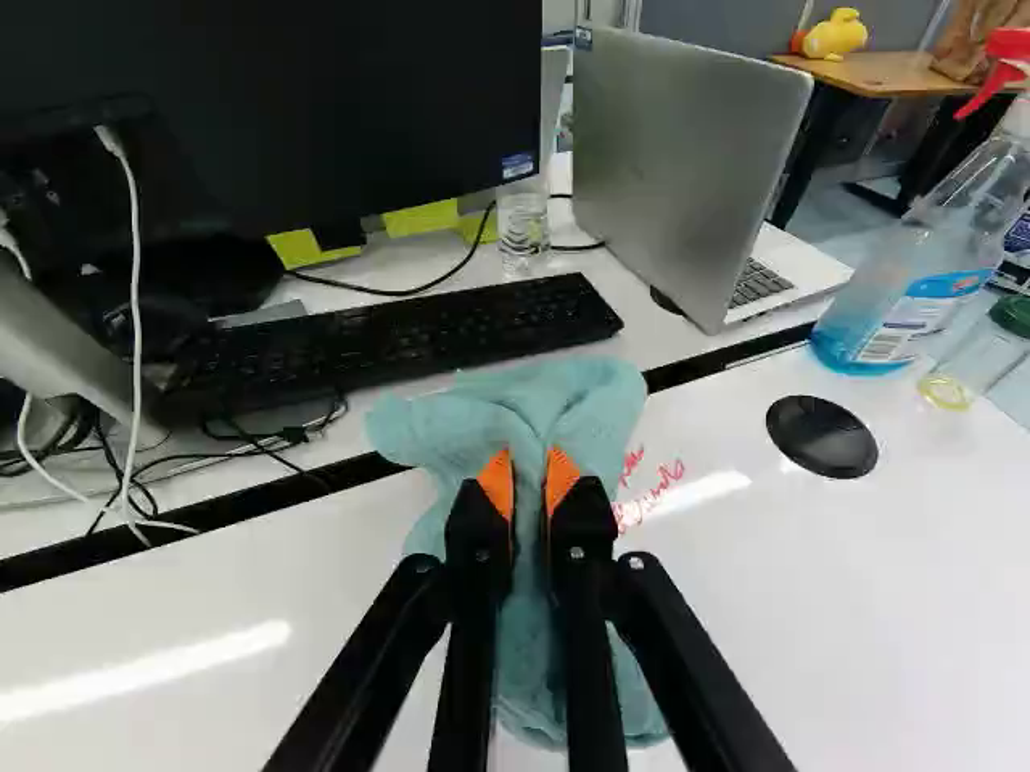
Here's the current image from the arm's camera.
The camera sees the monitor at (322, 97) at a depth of 266 mm.
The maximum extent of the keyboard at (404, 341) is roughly 425 mm.
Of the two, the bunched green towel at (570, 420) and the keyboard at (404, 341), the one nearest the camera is the bunched green towel.
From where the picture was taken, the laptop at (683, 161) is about 358 mm away.
